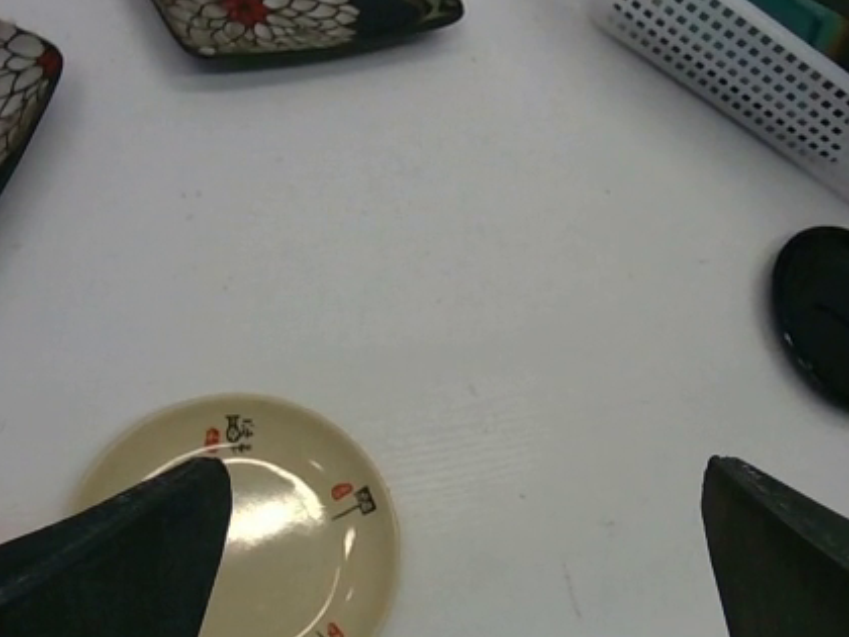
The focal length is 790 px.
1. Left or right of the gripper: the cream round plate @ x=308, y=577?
left
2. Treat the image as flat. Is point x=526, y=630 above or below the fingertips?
below
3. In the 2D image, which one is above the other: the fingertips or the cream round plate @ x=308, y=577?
the fingertips
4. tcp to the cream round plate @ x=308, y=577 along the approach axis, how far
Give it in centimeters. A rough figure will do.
roughly 9 centimeters
